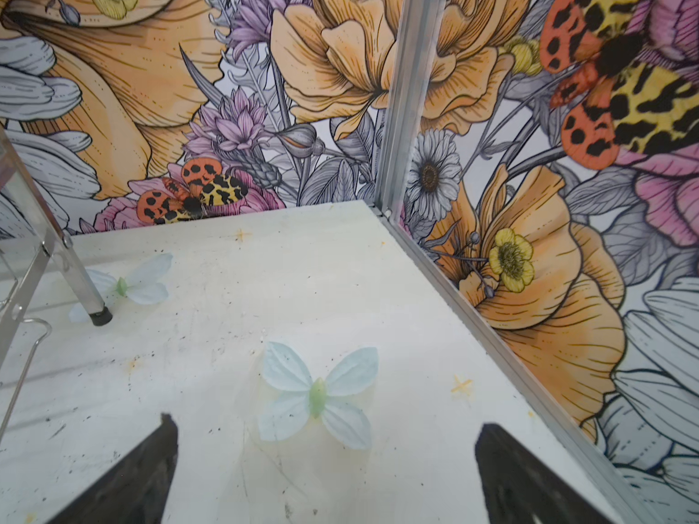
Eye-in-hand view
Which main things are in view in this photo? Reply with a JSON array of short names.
["floral wall panels", "white surface", "pale butterflies", "red-and-yellow butterflies", "metal rack or stand", "metal corner post", "dark gripper fingers"]
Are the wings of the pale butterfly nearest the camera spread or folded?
Spread open
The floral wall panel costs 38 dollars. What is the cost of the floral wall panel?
The floral wall panel costs 38 dollars.
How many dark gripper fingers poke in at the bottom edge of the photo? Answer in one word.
Two
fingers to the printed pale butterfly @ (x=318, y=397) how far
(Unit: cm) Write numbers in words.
Sixteen centimetres
